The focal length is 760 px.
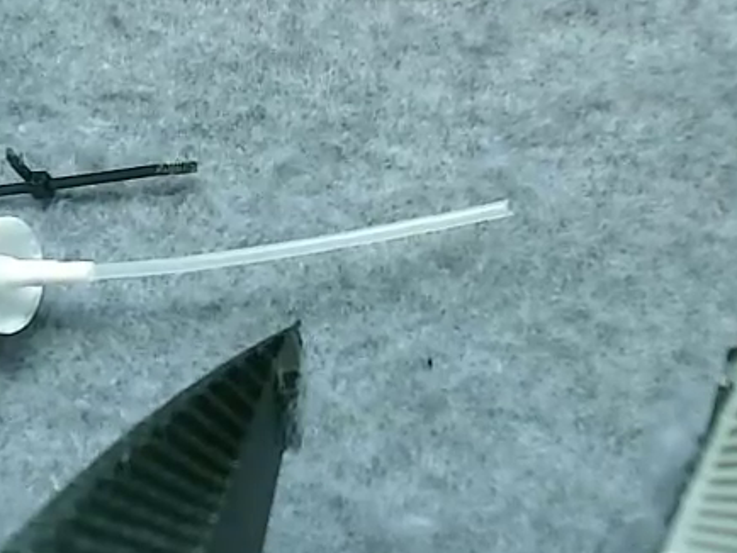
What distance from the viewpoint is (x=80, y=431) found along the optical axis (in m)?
0.15

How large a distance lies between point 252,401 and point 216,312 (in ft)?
0.13

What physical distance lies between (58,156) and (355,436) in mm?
86

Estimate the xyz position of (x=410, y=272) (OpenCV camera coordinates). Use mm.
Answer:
(8, -1, 151)

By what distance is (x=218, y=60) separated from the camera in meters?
0.16

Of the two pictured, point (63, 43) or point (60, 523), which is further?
point (63, 43)

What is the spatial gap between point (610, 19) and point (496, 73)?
0.98 inches

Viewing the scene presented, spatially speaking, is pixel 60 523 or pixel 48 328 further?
pixel 48 328

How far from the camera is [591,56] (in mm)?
155

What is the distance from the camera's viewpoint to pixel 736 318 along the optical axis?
5.74 inches

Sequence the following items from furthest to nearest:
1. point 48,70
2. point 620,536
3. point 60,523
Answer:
point 48,70 → point 620,536 → point 60,523

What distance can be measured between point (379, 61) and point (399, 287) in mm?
48

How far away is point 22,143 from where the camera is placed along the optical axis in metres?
0.16

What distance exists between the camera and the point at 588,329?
147 millimetres

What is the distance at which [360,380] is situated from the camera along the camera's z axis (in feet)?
0.49

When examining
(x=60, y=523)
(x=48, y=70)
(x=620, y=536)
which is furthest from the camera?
(x=48, y=70)

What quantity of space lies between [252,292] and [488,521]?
2.43 inches

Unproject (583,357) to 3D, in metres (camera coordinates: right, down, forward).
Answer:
(0.040, 0.015, 0.147)

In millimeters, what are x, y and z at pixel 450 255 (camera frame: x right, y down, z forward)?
(16, -4, 151)

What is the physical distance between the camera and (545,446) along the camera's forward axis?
0.14m

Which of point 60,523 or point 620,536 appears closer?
point 60,523

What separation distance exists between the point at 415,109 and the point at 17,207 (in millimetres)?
87

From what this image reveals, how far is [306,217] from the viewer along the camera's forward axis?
154mm
